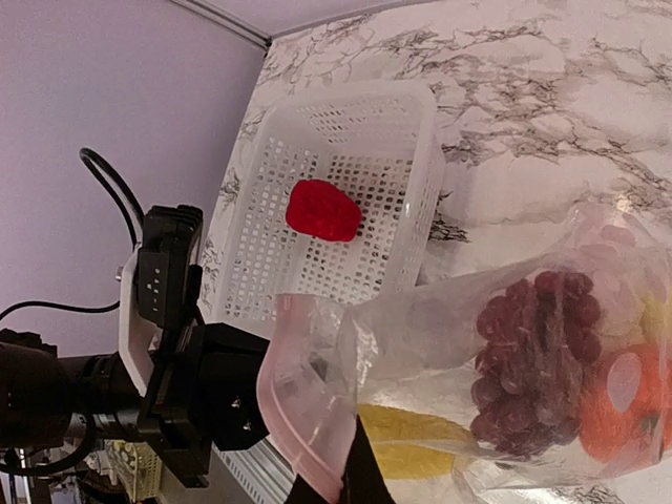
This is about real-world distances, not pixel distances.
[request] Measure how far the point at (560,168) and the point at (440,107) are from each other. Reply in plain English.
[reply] Around 6.4 in, point to point.
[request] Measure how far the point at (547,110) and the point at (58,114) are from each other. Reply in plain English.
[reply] Around 31.2 in, point to point.
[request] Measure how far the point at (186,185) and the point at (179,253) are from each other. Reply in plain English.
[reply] Around 27.1 in, point to point.
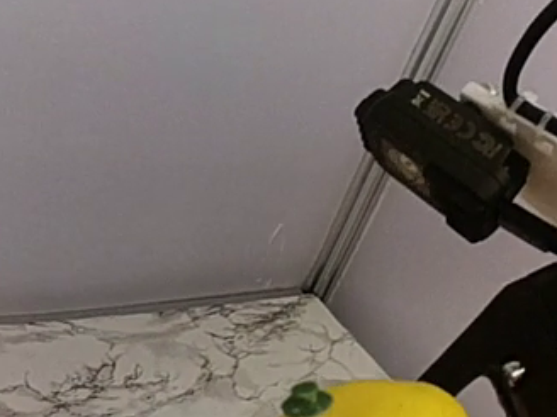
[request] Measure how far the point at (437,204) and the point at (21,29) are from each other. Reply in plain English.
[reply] Around 15.1 in, point to point.
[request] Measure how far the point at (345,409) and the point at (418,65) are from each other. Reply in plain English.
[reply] Around 25.4 in, point to point.
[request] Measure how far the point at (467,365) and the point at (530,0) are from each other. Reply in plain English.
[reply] Around 22.7 in, point to point.
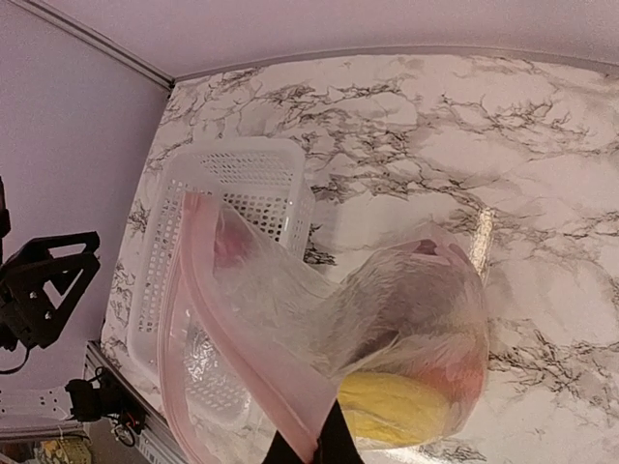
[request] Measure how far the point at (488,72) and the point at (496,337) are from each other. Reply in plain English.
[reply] Around 12.9 in, point to point.
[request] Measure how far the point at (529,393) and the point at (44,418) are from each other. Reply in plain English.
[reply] Around 42.7 in, point to point.
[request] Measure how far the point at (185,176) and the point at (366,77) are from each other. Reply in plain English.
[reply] Around 12.6 in, point to point.
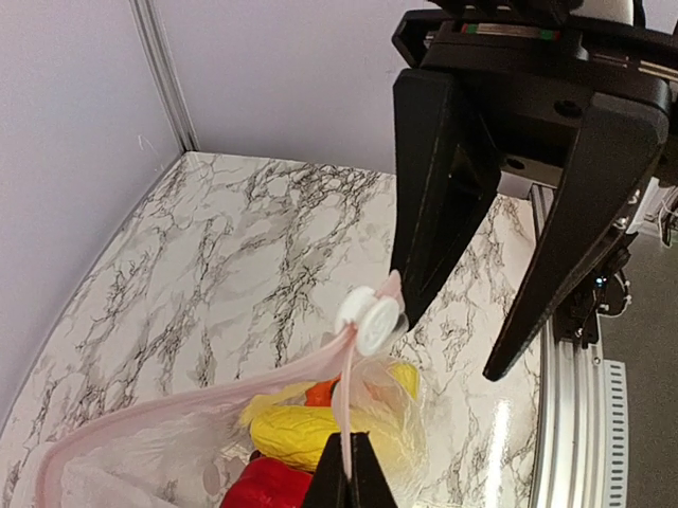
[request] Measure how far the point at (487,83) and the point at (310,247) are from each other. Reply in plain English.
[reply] Around 17.7 in, point to point.
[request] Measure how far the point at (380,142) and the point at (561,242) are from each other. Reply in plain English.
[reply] Around 23.1 in, point to point.
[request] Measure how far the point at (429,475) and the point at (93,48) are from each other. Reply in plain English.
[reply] Around 30.7 in, point to point.
